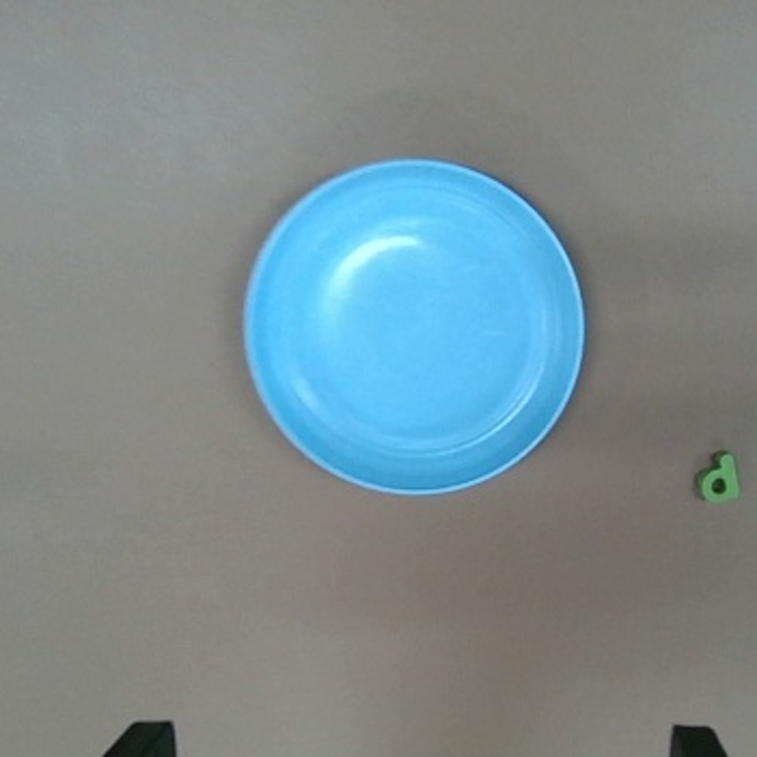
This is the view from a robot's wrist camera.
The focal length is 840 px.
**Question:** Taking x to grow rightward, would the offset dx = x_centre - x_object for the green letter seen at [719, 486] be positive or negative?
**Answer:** negative

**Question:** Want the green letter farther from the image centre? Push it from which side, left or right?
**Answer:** left

